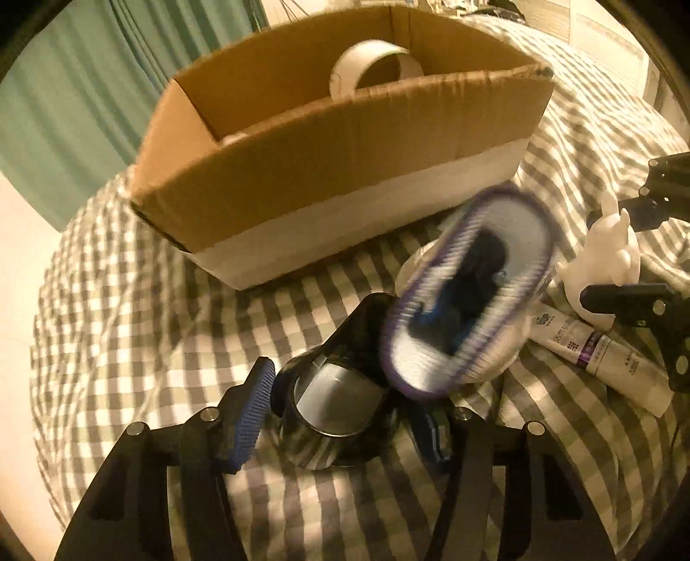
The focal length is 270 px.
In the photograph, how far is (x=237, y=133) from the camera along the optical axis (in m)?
0.23

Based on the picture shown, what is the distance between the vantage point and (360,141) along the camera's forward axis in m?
0.09

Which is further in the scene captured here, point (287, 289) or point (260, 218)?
point (287, 289)

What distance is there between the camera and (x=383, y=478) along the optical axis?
0.344 feet

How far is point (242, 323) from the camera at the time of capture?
0.17m

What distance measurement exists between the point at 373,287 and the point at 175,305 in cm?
13.8

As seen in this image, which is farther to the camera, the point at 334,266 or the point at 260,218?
the point at 334,266

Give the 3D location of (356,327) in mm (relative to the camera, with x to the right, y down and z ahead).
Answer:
(9, 14, 114)

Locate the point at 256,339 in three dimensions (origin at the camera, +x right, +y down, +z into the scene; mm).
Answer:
(-49, 27, 161)

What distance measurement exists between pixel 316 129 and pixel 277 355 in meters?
0.12

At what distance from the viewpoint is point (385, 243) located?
0.18m

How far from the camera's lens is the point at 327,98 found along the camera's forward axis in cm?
22.6

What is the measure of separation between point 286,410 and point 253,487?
2.15 inches

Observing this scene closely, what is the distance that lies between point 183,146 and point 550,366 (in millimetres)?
275

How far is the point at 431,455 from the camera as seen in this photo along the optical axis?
6.5 cm

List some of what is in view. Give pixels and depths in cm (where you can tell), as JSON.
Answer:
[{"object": "cardboard box", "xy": [345, 143], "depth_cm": 8.9}, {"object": "tape ring", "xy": [375, 65]}, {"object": "purple band", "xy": [591, 348]}, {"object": "purple cuff", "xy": [470, 289], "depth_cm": 5.8}, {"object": "figurine", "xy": [613, 255]}]

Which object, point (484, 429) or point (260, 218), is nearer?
point (484, 429)

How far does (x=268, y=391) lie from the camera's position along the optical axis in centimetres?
10.0
